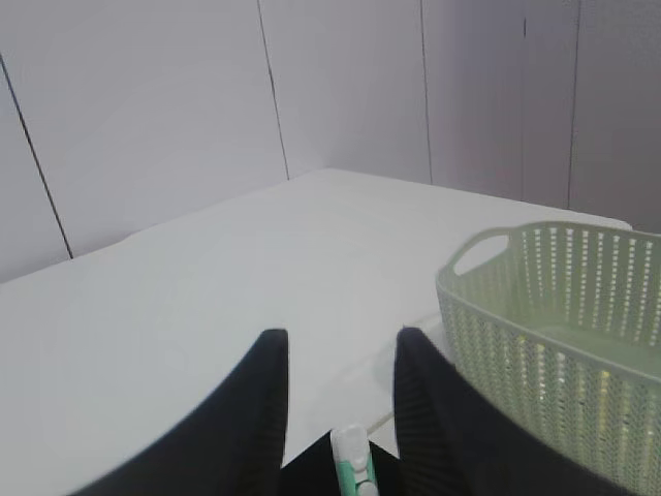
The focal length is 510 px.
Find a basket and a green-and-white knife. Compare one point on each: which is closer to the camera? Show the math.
Basket: at (558, 331), depth ≈ 42.9 cm
Green-and-white knife: at (350, 459), depth ≈ 20.3 cm
Depths: 20.3 < 42.9
Closer: green-and-white knife
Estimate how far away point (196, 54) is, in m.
0.815
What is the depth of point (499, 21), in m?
1.237
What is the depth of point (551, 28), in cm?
132.2
